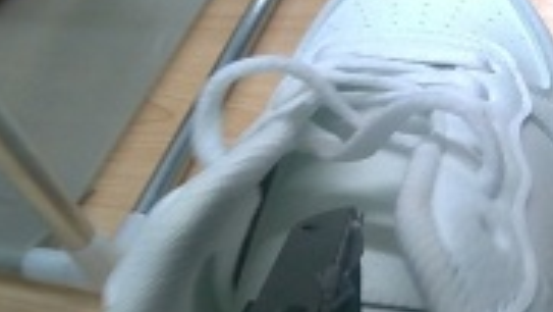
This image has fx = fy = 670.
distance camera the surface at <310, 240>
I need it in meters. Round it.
Roughly 0.09 meters
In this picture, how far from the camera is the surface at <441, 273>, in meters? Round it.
Roughly 0.10 meters
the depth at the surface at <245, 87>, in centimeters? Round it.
Roughly 29 centimeters
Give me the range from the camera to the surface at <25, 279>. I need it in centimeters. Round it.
Roughly 25 centimeters
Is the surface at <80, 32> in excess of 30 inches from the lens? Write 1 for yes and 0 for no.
0
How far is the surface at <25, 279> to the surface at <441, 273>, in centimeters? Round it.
Roughly 18 centimeters
